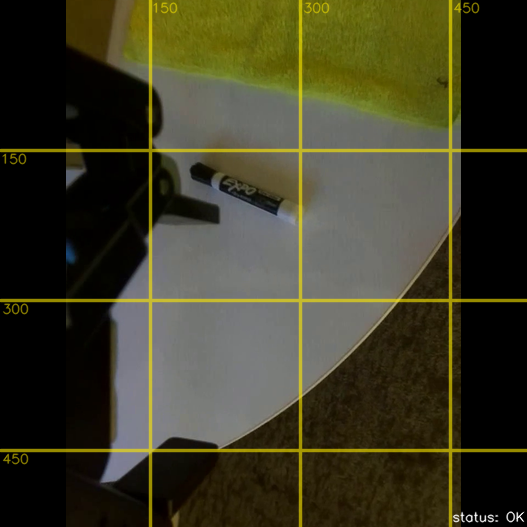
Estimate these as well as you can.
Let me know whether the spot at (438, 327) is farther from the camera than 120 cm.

nope

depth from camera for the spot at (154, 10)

~41.8 cm

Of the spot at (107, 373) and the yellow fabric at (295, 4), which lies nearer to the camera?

the spot at (107, 373)

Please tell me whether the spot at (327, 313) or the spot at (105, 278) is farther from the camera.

the spot at (327, 313)

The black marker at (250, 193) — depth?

~37.5 cm

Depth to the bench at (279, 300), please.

~38.7 cm

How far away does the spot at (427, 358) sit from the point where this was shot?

~89.6 cm

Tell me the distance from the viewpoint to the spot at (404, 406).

~91.5 cm

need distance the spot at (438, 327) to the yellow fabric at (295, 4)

~73.9 cm

